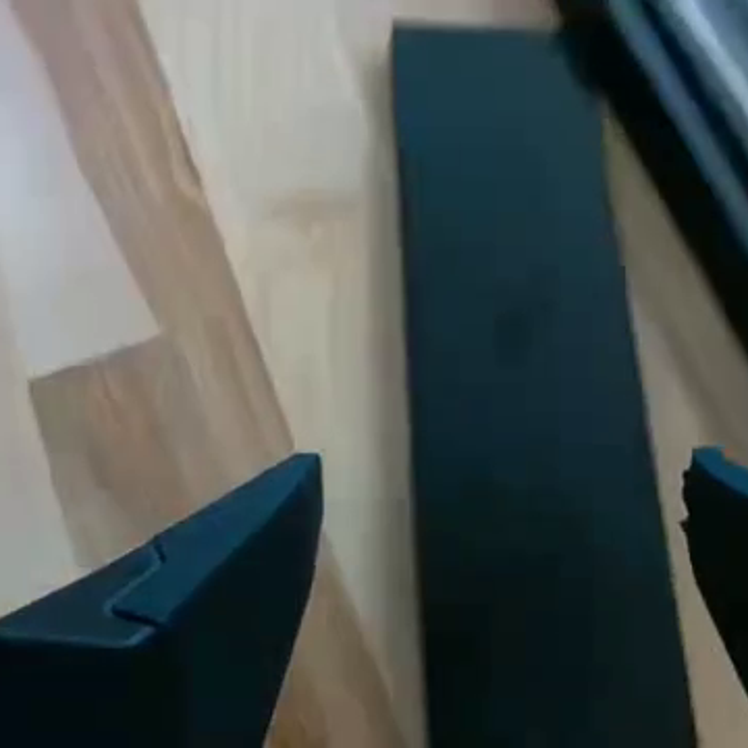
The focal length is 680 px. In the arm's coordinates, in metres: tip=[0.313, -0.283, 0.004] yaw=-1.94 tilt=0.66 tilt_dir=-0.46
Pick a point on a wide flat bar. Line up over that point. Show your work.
Wide flat bar: at (532, 416)
Spot straight below the gripper: (503, 506)
Gap right in the image ~ 0.006 m
Gap up in the image ~ 0.017 m
Image right, in the arm's axes = (cos(yaw), sin(yaw)) = (cos(-1.94), sin(-1.94)) = (-0.361, -0.933)
Image up, in the arm's axes = (-sin(yaw), cos(yaw)) = (0.933, -0.361)
Move = gap right * image right + gap up * image up = 0.006 * (-0.361, -0.933) + 0.017 * (0.933, -0.361) = (0.014, -0.012) m
Goal = tip + move = (0.313, -0.283) + (0.014, -0.012) = (0.327, -0.295) m
Length of the move = sqrt(0.014**2 + (-0.012)**2) = 0.018 m
Lined up already (within 0.02 m)? 0.018 < 0.02, so yes
